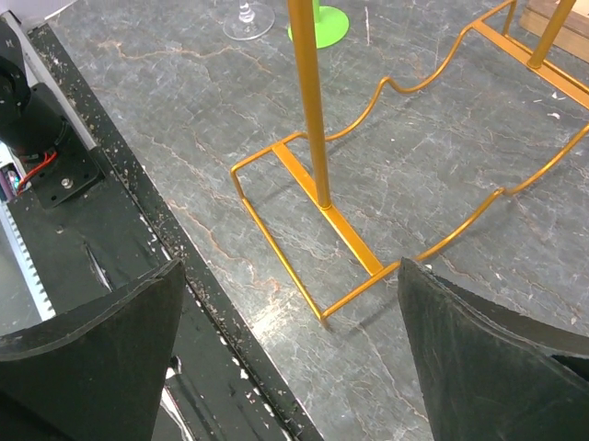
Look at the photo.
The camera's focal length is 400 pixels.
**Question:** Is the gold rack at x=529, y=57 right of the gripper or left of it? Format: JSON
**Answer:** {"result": "right"}

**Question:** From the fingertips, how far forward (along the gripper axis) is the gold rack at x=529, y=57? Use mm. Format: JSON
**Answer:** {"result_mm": 259}

